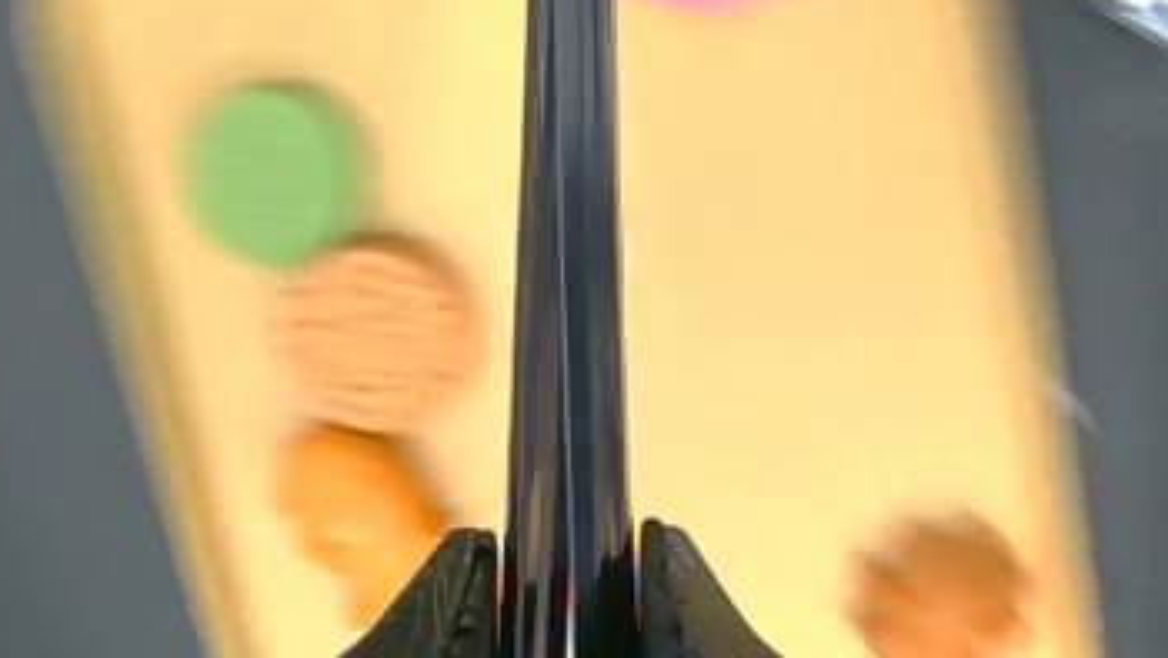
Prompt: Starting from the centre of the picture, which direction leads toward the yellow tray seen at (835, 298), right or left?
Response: Right.

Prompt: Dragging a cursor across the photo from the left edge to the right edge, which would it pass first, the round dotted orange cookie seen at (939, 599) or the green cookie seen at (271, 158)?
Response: The green cookie.

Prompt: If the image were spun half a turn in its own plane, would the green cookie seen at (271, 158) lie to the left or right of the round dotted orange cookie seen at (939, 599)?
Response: Right.

